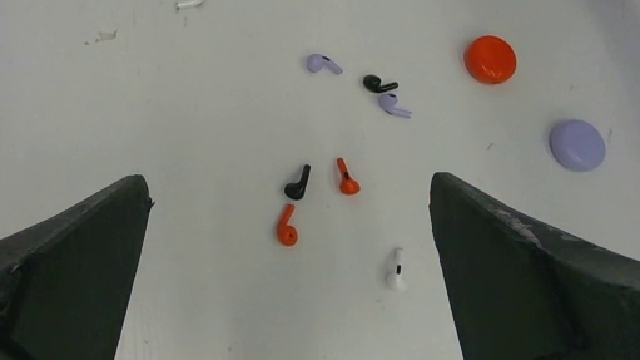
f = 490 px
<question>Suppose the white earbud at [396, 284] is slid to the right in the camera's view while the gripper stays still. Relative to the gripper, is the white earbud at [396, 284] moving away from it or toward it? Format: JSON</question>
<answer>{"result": "away from it"}</answer>
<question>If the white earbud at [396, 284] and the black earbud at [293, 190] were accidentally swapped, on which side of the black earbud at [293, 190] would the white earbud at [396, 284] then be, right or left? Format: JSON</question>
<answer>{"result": "left"}</answer>
